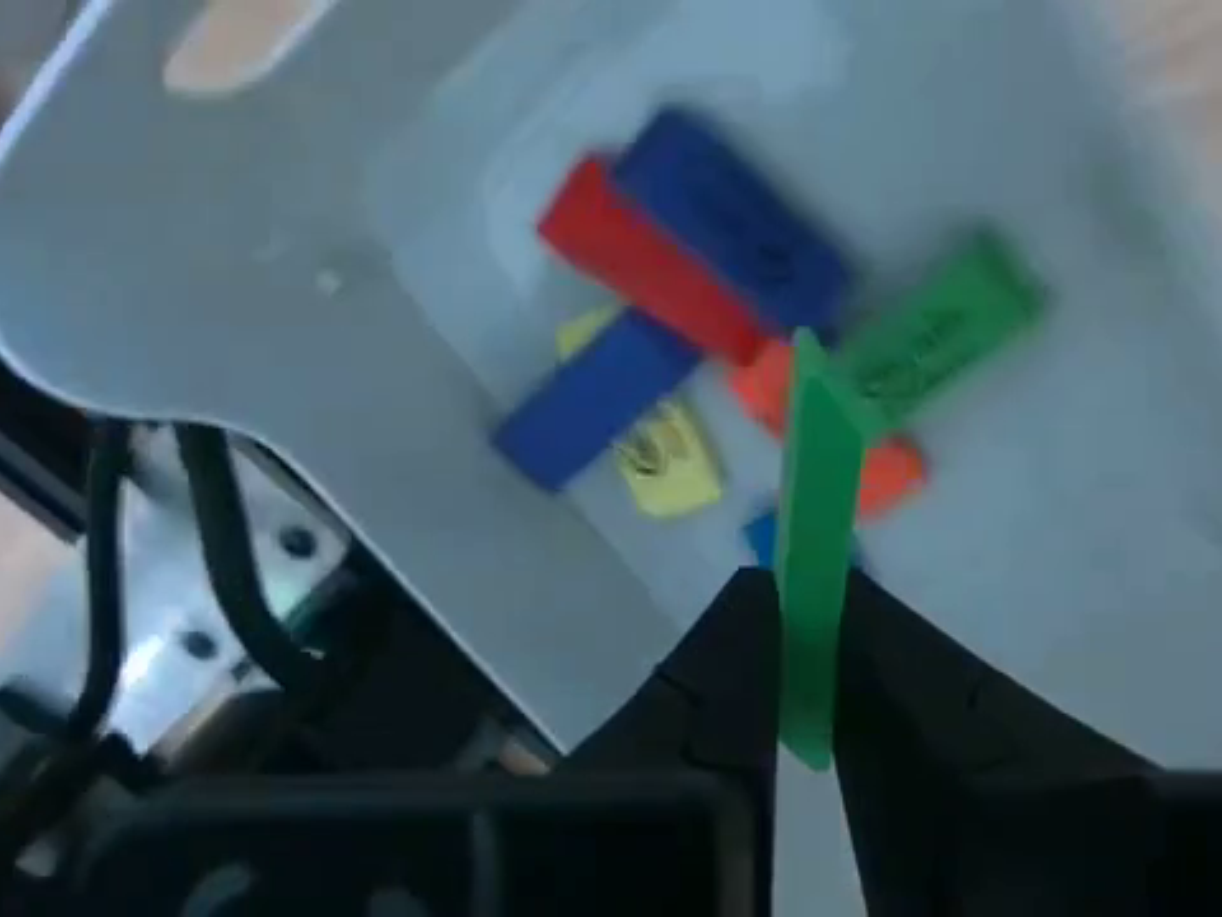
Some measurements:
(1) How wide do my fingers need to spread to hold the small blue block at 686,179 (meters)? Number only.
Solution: 0.019
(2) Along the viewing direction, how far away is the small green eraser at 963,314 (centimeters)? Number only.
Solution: 16.3
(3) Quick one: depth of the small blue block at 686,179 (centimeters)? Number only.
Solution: 16.0
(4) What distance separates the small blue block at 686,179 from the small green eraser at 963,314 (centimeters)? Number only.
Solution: 6.1
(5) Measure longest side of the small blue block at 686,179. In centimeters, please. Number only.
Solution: 5.2
